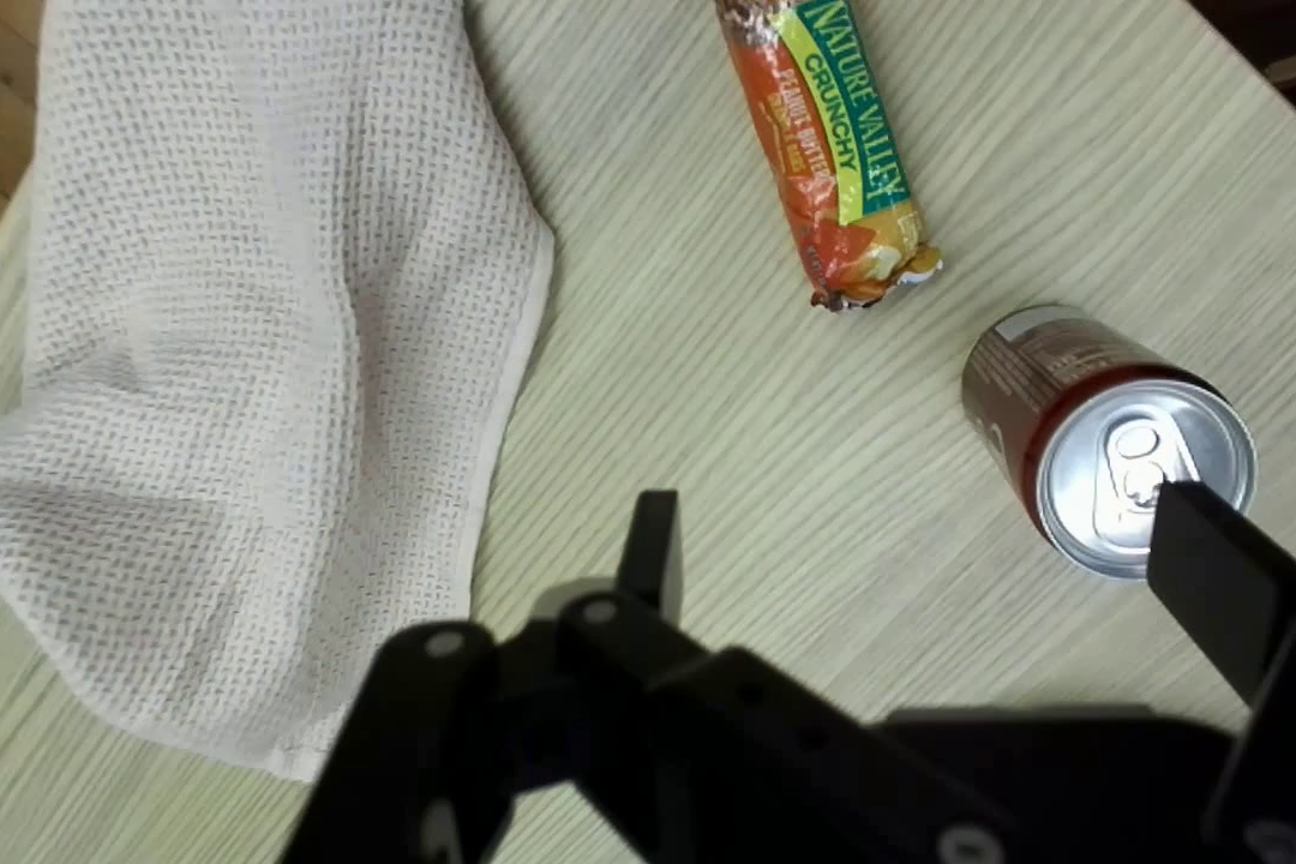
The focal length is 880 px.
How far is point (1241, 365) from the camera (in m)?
0.31
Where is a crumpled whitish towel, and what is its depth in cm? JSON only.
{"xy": [252, 360], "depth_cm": 30.2}
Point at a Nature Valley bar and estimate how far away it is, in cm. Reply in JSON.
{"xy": [834, 145], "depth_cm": 27.3}
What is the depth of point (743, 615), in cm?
35.3
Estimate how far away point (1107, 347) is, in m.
0.24
